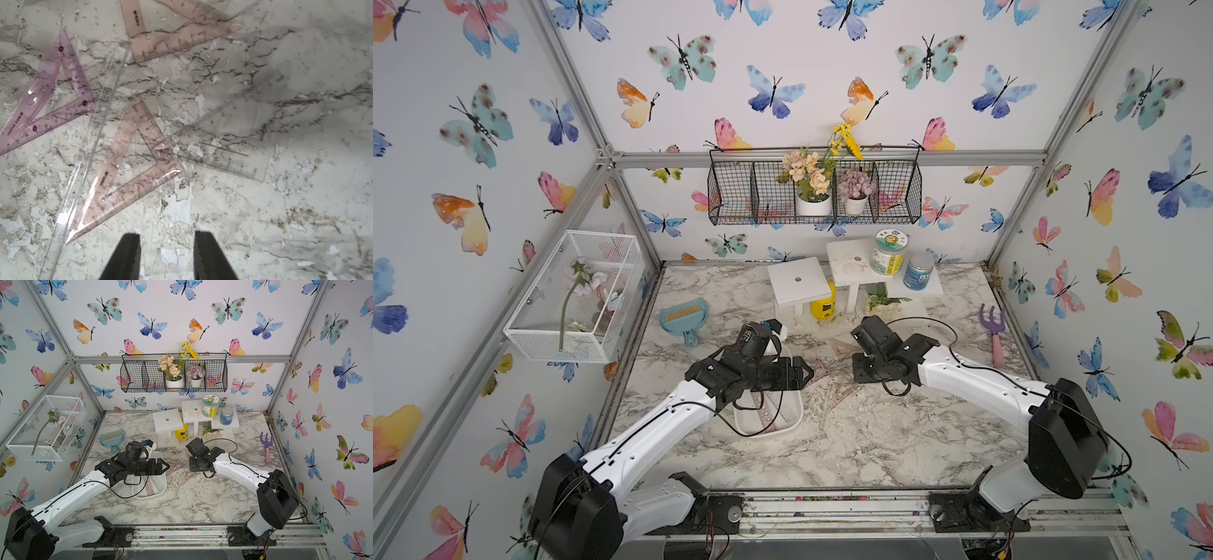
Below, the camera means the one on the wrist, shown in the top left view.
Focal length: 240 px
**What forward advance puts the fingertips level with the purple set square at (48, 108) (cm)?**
~11.9 cm

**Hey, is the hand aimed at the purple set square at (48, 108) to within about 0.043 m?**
no

